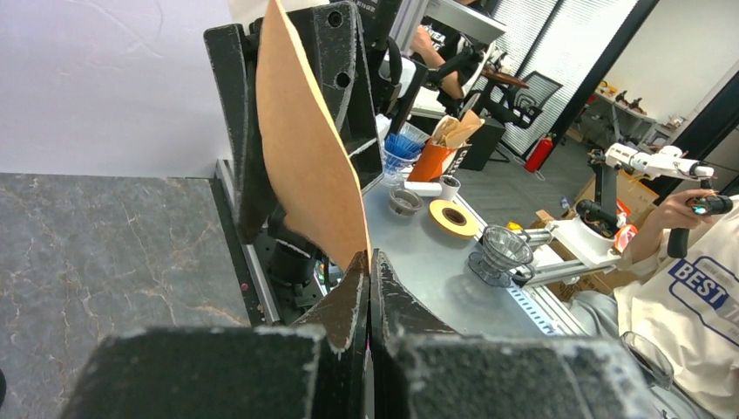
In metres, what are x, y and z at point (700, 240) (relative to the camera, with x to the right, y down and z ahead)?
(0.751, 0.070, 0.861)

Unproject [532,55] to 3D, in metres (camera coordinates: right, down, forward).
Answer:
(1.615, -1.597, 3.859)

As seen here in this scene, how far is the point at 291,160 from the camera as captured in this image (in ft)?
0.508

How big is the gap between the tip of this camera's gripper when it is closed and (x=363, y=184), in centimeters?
8.2

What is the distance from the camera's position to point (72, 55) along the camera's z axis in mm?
519

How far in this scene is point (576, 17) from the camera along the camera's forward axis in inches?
139.90

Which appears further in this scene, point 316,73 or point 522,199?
point 522,199

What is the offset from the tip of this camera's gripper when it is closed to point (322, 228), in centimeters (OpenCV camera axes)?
(-2.1, -1.1, 0.8)

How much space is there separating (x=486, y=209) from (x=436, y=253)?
215.3cm

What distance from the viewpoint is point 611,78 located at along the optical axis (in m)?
3.816

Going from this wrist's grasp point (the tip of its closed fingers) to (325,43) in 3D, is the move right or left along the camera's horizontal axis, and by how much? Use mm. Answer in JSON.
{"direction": "left", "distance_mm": 24}

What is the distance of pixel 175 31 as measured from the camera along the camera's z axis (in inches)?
21.97

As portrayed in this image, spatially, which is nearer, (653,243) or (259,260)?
(259,260)

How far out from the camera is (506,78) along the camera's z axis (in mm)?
3225

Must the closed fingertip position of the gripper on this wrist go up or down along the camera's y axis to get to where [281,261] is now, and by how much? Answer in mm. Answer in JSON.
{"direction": "down", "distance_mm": 52}

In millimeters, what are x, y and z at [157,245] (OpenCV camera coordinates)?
(-304, 49, 521)

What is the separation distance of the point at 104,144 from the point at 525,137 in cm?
393.1

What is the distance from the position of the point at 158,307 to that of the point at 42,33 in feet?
1.290

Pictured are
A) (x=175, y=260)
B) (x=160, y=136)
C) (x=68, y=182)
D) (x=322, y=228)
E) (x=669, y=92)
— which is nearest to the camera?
(x=322, y=228)

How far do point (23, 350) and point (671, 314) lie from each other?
113.9cm

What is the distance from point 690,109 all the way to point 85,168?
4.583m

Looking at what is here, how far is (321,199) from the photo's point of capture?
0.495ft

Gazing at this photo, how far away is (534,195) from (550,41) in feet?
5.342

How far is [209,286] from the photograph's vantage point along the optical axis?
502 mm

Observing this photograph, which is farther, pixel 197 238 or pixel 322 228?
pixel 197 238

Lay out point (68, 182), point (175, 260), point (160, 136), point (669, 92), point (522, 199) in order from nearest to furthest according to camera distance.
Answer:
point (175, 260) → point (68, 182) → point (160, 136) → point (522, 199) → point (669, 92)

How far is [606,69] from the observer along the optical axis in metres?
3.454
